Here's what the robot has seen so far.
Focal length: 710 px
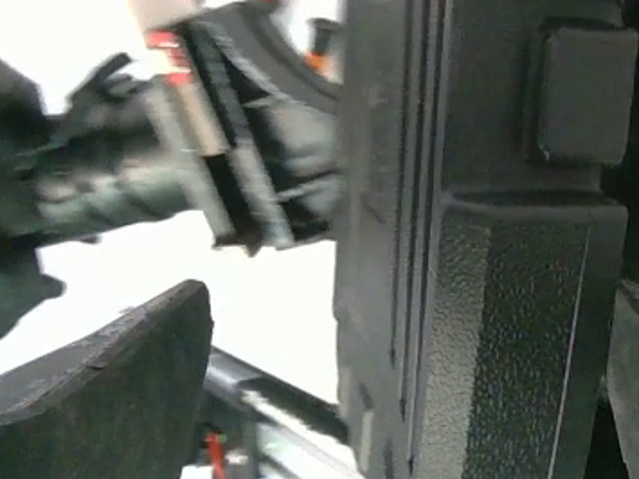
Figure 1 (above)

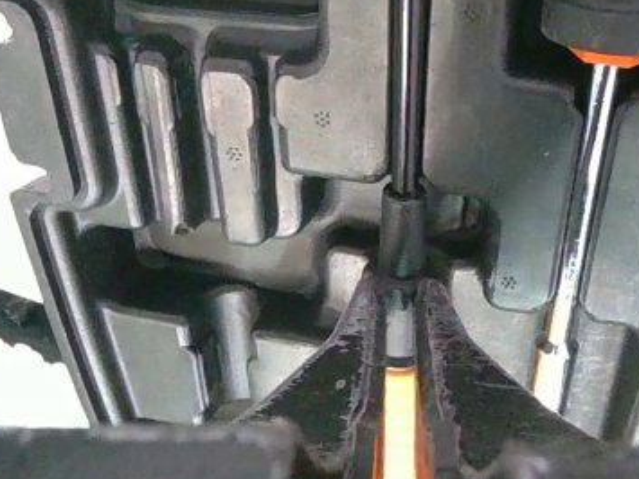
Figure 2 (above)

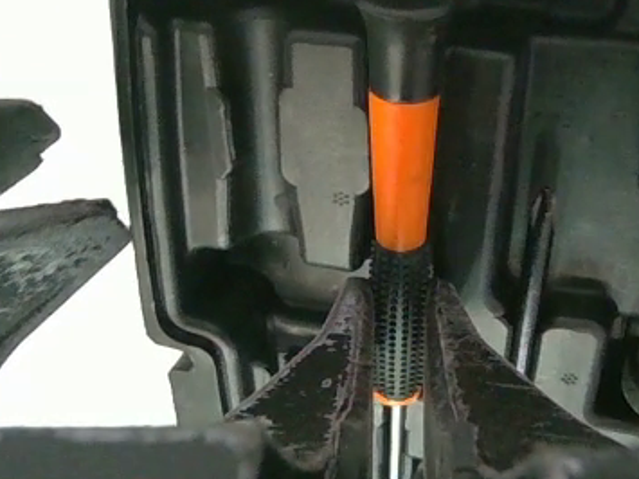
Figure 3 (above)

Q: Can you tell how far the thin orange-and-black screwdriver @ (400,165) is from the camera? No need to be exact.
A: Roughly 12 cm
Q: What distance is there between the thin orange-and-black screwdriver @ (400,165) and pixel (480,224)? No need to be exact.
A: Roughly 3 cm
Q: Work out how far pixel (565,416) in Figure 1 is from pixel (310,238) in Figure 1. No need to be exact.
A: Roughly 18 cm
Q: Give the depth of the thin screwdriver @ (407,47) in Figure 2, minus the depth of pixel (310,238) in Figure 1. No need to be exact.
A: -17 cm
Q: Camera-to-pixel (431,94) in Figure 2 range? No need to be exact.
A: Roughly 13 cm
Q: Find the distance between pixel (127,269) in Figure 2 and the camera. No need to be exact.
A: Roughly 19 cm
